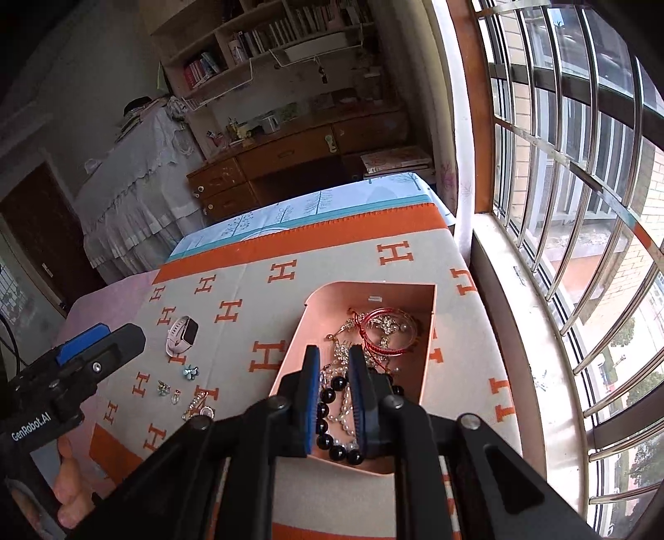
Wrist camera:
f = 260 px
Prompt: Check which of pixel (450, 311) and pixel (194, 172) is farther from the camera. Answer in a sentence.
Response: From the camera's viewpoint, the farther of pixel (450, 311) and pixel (194, 172) is pixel (194, 172).

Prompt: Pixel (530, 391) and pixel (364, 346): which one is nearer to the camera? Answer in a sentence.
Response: When pixel (530, 391) and pixel (364, 346) are compared by distance to the camera, the closer is pixel (364, 346).

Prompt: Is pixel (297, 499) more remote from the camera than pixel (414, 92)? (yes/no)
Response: No.

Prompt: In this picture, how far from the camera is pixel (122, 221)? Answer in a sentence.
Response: The camera is separated from pixel (122, 221) by 50.1 in.

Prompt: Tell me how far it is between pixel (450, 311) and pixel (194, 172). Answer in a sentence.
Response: Pixel (450, 311) and pixel (194, 172) sit about 54.9 in from each other.

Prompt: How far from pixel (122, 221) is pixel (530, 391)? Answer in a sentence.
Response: The real-world distance between pixel (530, 391) and pixel (122, 221) is approximately 88.4 in.

